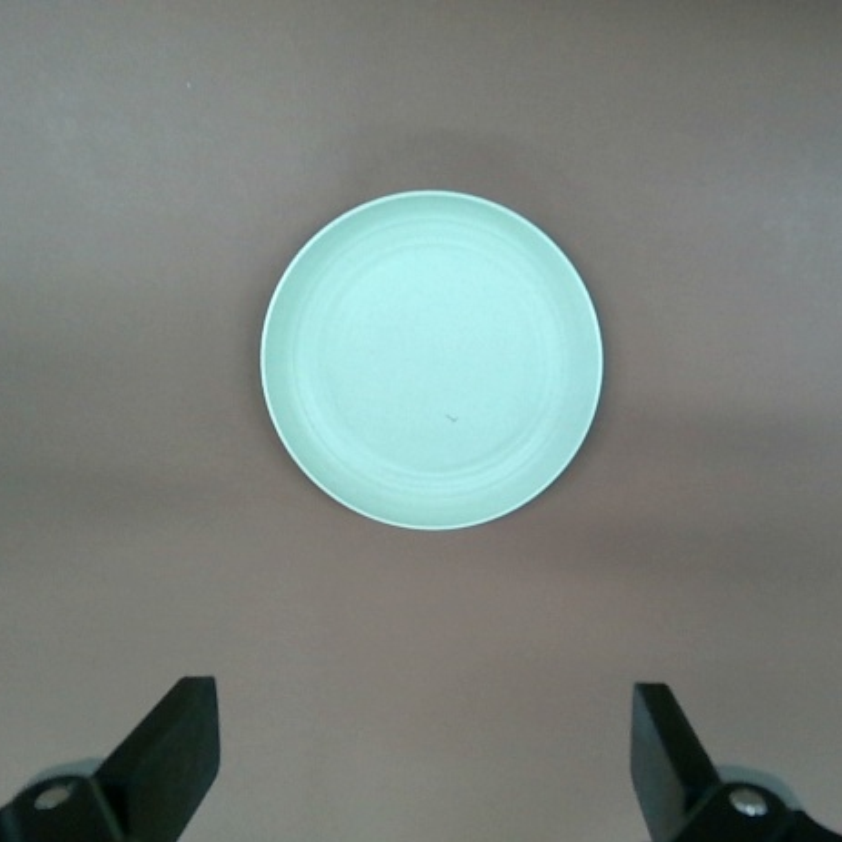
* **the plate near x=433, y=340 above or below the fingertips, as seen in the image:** Above
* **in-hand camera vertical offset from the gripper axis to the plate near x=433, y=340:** Up: 8.9 cm
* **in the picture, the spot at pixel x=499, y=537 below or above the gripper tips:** Above
